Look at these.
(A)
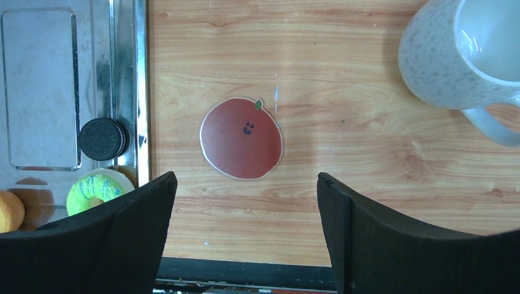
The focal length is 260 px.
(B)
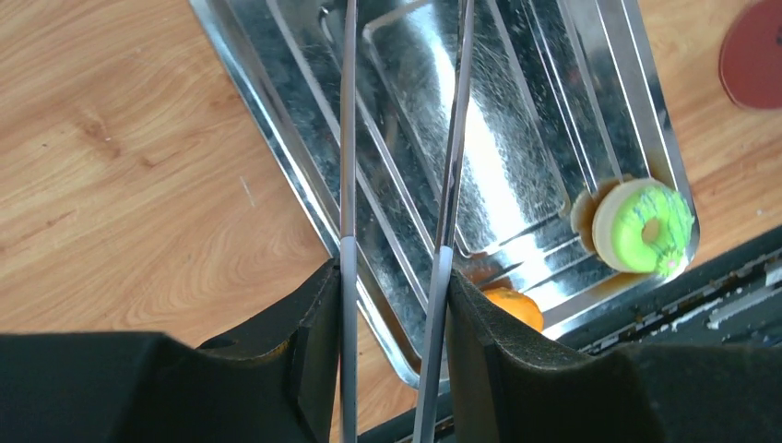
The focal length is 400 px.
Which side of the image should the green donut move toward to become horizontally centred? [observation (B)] Left
